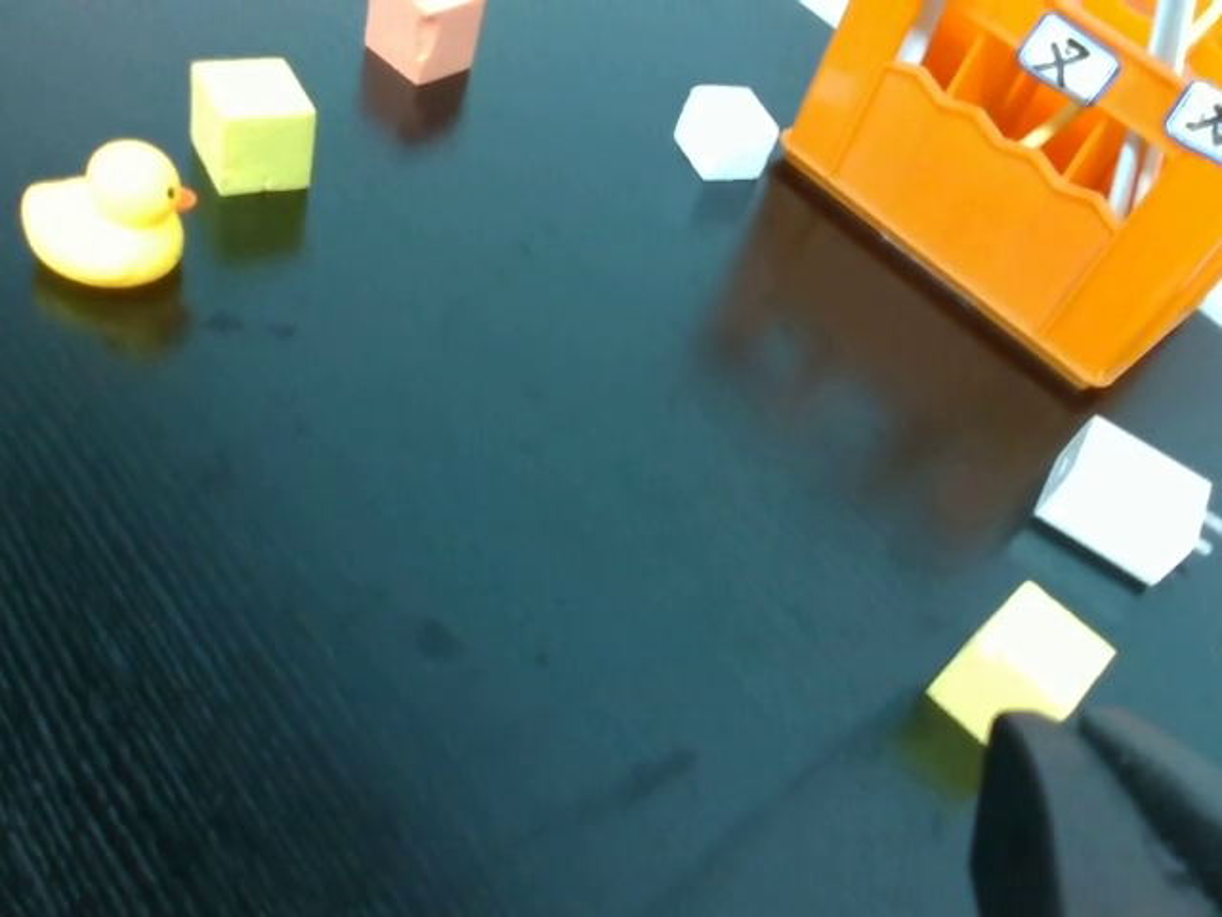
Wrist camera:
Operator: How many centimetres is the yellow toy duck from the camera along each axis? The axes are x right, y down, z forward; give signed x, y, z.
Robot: [-16.2, -8.2, 37.5]
